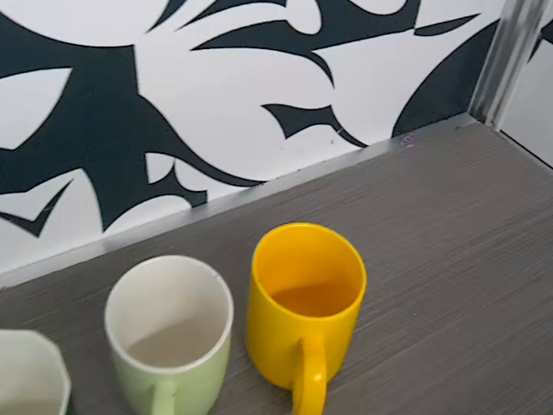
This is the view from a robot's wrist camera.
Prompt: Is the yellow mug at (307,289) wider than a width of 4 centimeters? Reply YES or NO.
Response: YES.

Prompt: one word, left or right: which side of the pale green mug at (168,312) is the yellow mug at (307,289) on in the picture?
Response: Right.

